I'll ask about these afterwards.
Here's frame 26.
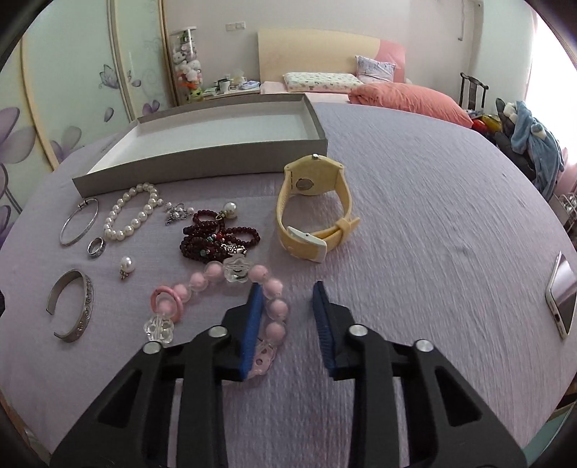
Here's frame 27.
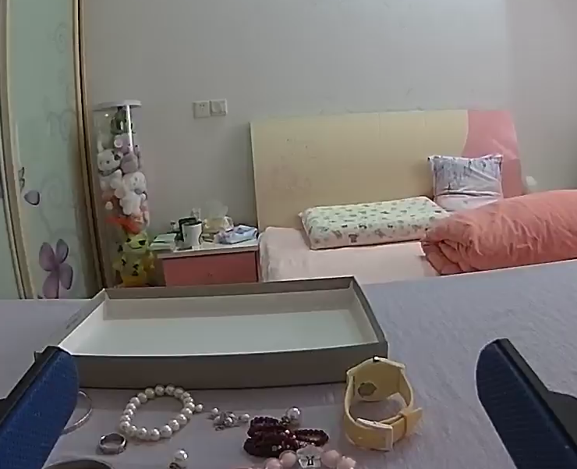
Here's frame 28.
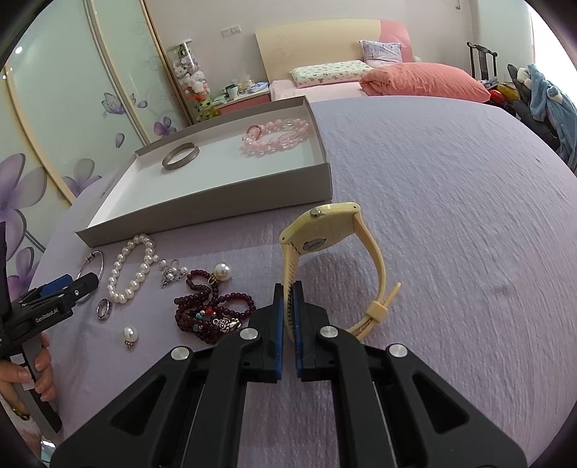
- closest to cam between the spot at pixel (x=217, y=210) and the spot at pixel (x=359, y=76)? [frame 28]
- Closer: the spot at pixel (x=217, y=210)
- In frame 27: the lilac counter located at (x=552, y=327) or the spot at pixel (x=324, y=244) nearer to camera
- The lilac counter located at (x=552, y=327).
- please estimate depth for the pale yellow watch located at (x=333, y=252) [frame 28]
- I'd say 146 millimeters.
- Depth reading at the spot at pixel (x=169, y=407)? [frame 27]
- Estimated at 380 millimeters.
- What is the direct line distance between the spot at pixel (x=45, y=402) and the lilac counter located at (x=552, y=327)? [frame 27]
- 508 millimeters
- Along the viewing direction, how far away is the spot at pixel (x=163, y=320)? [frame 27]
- About 585 millimeters.
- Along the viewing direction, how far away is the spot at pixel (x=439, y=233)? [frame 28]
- 135 millimeters.
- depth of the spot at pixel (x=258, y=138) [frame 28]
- The camera is 281 millimeters from the spot at pixel (x=258, y=138).
